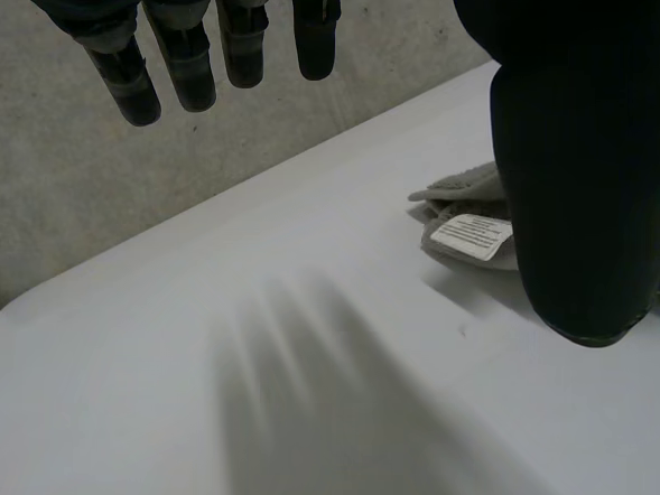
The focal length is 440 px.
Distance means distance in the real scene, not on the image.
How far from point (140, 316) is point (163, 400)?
14.7 centimetres

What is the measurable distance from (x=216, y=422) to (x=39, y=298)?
457mm

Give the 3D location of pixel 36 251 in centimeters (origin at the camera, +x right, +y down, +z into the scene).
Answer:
(-41.2, 0.6, 61.5)

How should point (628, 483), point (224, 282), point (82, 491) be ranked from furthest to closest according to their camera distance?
point (224, 282), point (82, 491), point (628, 483)

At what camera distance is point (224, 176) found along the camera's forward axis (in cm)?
66.6

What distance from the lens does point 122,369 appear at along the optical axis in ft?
1.059

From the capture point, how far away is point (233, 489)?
7.50 inches

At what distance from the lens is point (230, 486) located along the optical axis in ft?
0.632

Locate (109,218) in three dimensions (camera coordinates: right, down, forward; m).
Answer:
(-0.318, -0.041, 0.632)

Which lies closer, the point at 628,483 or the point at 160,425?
the point at 628,483

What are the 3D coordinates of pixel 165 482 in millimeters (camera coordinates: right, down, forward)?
(-79, 113, 211)

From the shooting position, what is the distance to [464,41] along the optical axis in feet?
2.391

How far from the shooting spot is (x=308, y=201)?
19.14 inches

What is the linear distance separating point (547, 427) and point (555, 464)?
0.014 m

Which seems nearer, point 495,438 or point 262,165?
point 495,438

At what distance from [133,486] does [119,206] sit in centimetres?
49.5

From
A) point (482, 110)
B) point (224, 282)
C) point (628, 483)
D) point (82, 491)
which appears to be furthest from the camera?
point (482, 110)

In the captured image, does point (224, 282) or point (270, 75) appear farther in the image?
point (270, 75)

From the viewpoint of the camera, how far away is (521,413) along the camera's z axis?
0.546 ft

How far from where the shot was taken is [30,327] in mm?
486

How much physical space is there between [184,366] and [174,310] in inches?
3.71

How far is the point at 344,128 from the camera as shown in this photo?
70.6 centimetres

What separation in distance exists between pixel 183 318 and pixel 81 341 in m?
0.116
